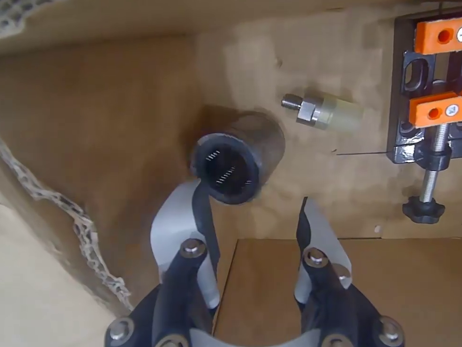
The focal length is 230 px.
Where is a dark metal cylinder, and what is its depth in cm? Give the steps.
Pixel: (233, 161)
Edges: (226, 130), (259, 190)
Apparent size = √((259 − 226)² + (190 − 130)²) = 68 px
True size ≈ 4.2 cm
Depth = focal length × true size ÷ apparent size = 230 × 4.2 ÷ 68 = 14.2 cm
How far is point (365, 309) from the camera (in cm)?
7.7
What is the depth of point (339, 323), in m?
0.07
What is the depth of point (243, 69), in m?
0.17
